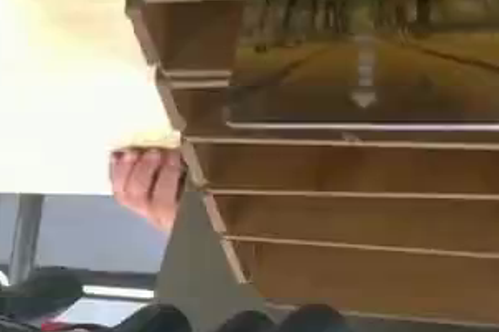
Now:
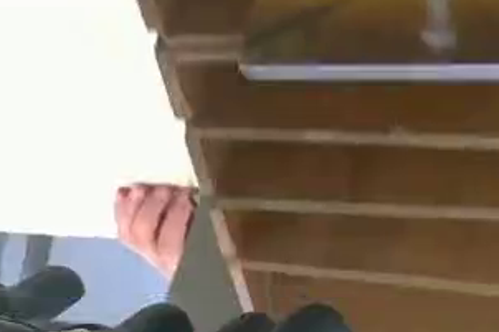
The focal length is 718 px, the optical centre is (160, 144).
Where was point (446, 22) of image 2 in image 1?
[371, 84]
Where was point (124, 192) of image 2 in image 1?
[118, 155]
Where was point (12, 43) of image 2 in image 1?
[12, 35]
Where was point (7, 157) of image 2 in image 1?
[7, 130]
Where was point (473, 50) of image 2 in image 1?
[388, 109]
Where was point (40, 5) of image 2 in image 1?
[38, 3]
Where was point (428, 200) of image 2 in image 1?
[377, 186]
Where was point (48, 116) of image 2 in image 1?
[46, 94]
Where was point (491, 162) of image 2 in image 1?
[426, 154]
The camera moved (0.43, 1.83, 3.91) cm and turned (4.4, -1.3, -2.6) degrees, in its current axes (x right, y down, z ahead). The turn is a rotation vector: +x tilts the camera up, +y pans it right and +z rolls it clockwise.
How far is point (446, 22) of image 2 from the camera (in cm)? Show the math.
In image 1: (371, 84)
Lens distortion: small
Corrected for the turn = (371, 84) rotated by (-4.4, 1.3, 2.6) degrees = (389, 149)
Disparity in y = 149 - 22 = 127 px
Pixels from centre = 149 - 144 = 5 px
Depth = (focal length * move down - pixels from centre * move ahead) / disparity = (718 * 1.83 - 5 * 3.91) / 127 = (1313.94 - 19.55) / 127 = 1294.39 / 127 = 10.2 cm
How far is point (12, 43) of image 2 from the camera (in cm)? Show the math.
In image 1: (12, 35)
Lens distortion: small
Corrected for the turn = (12, 35) rotated by (-4.4, 1.3, 2.6) degrees = (34, 85)
Disparity in y = 85 - 43 = 42 px
Pixels from centre = 85 - 144 = -59 px
Depth = (focal length * move down - pixels from centre * move ahead) / disparity = (718 * 1.83 - (-59) * 3.91) / 42 = (1313.94 - (-230.69)) / 42 = 1544.63 / 42 = 36.8 cm
